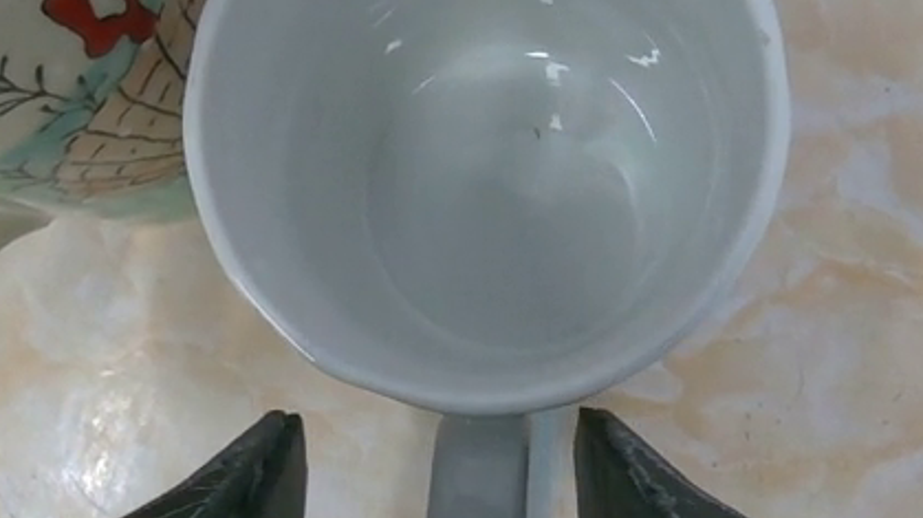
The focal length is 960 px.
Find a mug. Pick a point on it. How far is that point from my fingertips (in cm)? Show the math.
Where the fingertips would meet: pixel (439, 429), depth ≈ 14.9 cm
Mug: pixel (487, 157), depth ≈ 21.1 cm
Forward = object depth - fingertip depth = 21.1 - 14.9 = 6.2 cm
Right of the fingertips ≈ 0.9 cm
Down from the fingertips ≈ -5.1 cm
Distance = √(forward² + right² + down²) = √(6.2² + 0.9² + (-5.1)²) = 8.1 cm
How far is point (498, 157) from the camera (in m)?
0.211
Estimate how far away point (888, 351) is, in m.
0.211
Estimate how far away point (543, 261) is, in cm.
21.0
